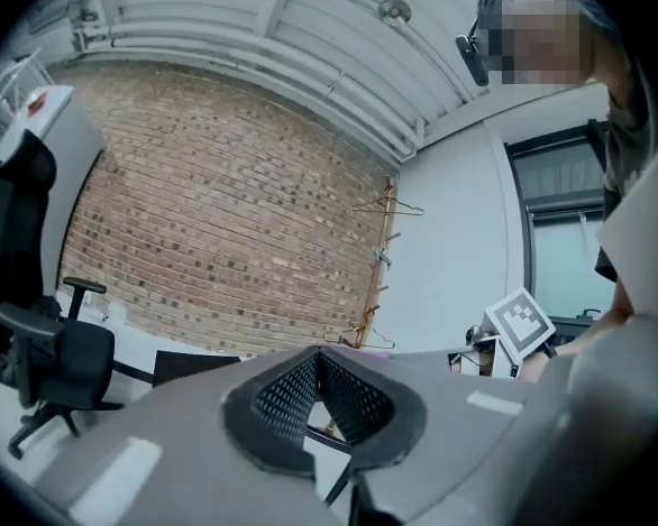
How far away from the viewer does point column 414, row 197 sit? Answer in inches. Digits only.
61.6
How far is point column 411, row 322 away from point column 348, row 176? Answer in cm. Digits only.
136.1
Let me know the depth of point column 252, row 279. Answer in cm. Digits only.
105.7
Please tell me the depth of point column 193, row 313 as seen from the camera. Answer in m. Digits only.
0.863
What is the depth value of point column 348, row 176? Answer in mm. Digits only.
1455
